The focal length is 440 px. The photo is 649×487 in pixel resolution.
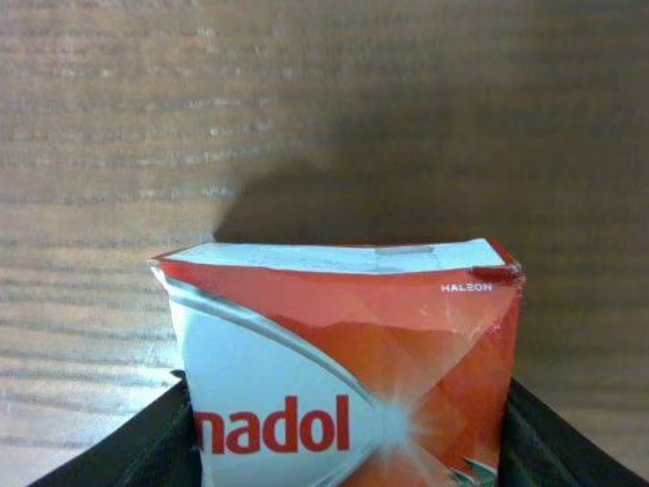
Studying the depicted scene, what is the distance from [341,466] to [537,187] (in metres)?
0.08

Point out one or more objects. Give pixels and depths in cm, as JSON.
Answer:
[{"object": "red box", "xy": [326, 318], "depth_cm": 7.7}]

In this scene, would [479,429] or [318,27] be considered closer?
[479,429]

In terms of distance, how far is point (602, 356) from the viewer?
4.14 inches

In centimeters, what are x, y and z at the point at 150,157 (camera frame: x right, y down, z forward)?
(-4.4, -2.2, 11.4)

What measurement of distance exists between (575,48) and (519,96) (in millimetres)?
17

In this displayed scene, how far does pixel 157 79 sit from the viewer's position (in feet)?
0.37

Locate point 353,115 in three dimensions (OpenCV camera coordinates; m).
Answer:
(0.007, -0.031, 0.107)

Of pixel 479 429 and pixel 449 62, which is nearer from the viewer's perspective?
pixel 479 429

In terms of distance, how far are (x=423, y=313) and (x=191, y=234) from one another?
0.07 m

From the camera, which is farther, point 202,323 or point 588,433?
point 588,433

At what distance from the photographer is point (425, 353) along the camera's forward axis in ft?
0.25

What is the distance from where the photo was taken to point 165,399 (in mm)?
83

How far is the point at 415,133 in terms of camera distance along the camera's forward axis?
106mm

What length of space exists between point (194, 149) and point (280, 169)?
0.074ft

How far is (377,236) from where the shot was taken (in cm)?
10.9

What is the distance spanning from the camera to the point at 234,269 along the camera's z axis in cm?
7.9

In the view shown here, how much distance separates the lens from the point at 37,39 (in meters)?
0.12
